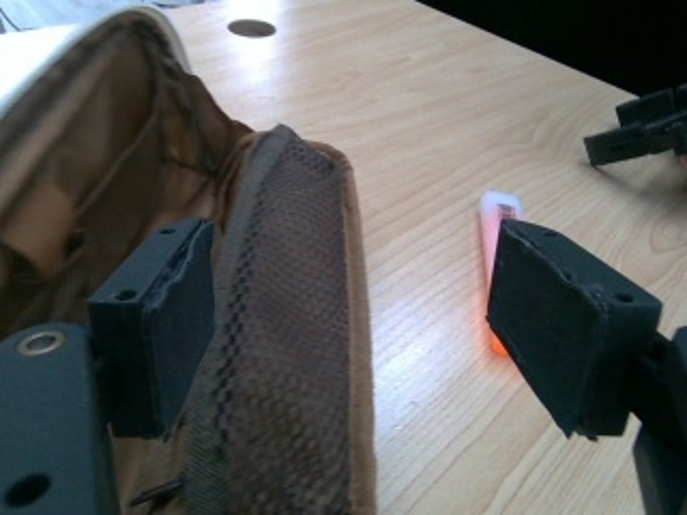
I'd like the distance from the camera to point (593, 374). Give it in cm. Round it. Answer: 8
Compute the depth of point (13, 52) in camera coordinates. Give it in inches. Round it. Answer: 15
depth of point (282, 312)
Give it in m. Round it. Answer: 0.17
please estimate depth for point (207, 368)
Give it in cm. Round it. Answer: 14
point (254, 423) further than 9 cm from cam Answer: Yes.
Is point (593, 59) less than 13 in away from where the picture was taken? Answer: No.
